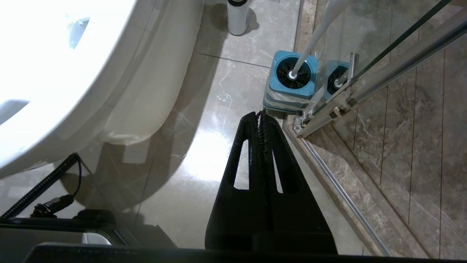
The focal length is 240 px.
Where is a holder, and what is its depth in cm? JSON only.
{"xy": [292, 91], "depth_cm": 49.7}
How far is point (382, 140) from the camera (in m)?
0.593
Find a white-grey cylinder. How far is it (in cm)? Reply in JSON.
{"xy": [238, 16], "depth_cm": 61.6}
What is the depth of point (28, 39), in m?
0.429
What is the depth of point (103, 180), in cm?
61.6
